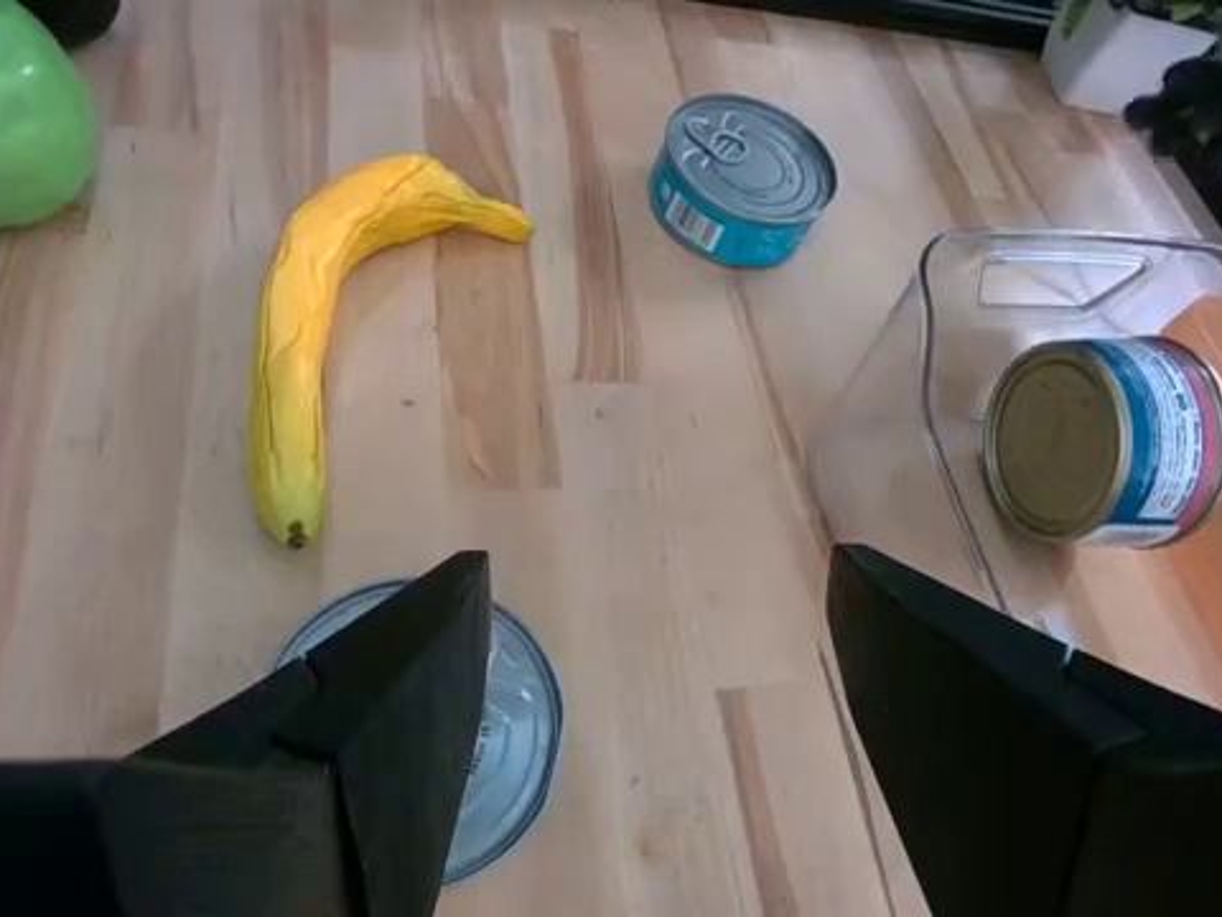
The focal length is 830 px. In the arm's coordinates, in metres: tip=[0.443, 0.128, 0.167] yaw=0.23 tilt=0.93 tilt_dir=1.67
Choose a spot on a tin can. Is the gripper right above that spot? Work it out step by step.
Tin can: at (512, 742)
Going straight down, the gripper lands at: (548, 793)
Offset right in the image ≈ -0.010 m
Offset up in the image ≈ 0.013 m
Image right, in the arm's axes = (cos(yaw), sin(yaw)) = (cos(0.23), sin(0.23)) = (0.974, 0.228)
Image up, in the arm's axes = (-sin(yaw), cos(yaw)) = (-0.228, 0.974)
Move = offset right × image right + offset up × image up = -0.010 × (0.974, 0.228) + 0.013 × (-0.228, 0.974) = (-0.013, 0.010) m
Target = tip + move = (0.443, 0.128) + (-0.013, 0.010) = (0.430, 0.138) m
Length of the move = √((-0.013)² + 0.010²) = 0.016 m
Lined up (within 0.02 m)? 0.016 < 0.02, so yes
